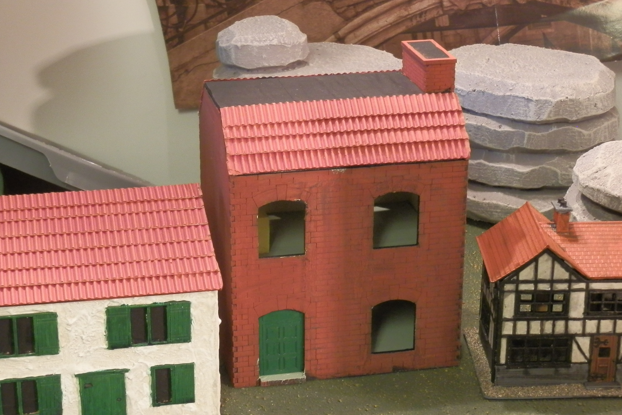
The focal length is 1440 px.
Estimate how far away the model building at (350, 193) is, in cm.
80.9
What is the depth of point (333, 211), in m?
0.75
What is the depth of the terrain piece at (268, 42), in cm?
101.3
